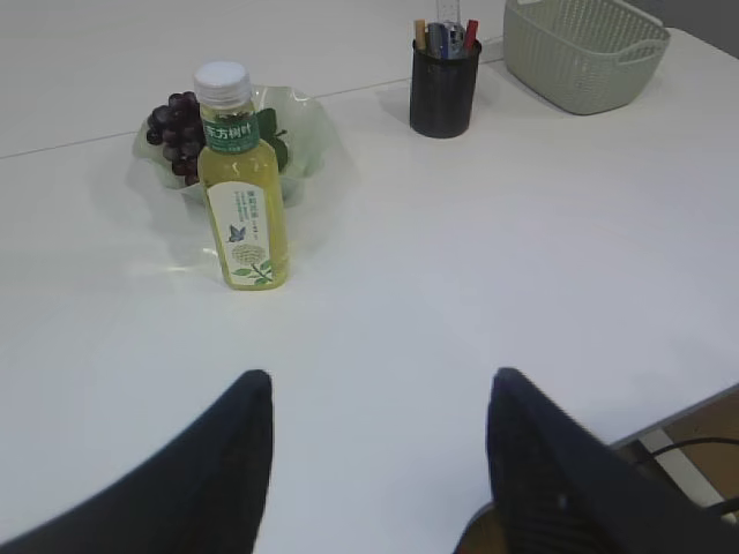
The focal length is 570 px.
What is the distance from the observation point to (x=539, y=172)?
68.2 centimetres

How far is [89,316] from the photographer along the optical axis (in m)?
0.506

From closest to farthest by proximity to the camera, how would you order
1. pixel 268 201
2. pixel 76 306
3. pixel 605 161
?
pixel 268 201, pixel 76 306, pixel 605 161

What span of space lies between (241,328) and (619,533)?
0.460m

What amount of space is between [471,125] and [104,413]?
549 mm

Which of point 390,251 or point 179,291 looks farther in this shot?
point 390,251

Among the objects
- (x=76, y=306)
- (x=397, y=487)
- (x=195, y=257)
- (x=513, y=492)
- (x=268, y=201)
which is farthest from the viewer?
(x=195, y=257)

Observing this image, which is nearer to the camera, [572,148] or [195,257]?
[195,257]

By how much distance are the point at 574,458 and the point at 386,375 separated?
0.394 metres

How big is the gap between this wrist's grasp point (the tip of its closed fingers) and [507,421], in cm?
2.8

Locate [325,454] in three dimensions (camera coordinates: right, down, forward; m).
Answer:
(-0.033, 0.145, 0.422)

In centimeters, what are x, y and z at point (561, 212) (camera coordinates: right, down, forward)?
(21.2, -5.0, 62.8)

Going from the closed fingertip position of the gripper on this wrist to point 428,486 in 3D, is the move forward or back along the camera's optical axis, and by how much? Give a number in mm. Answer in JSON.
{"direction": "forward", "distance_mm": 286}

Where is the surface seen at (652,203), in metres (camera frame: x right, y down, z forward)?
(0.320, -0.062, 0.645)

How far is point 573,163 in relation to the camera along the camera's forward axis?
0.698 meters

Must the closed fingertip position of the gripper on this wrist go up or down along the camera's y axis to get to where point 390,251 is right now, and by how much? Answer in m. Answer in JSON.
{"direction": "up", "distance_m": 0.039}

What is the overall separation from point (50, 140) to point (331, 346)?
47.1cm

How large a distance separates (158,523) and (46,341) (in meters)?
0.491

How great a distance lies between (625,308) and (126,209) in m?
0.514

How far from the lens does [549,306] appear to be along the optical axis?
531 mm

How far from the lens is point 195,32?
0.939 metres

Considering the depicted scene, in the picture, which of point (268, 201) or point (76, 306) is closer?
point (268, 201)

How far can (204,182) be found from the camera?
1.470ft

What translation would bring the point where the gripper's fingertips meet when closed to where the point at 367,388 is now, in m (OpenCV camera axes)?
(-0.004, 0.074, 0.342)

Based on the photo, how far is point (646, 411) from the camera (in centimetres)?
45.5

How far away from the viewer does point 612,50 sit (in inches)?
32.21

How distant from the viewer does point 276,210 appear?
48.0 cm
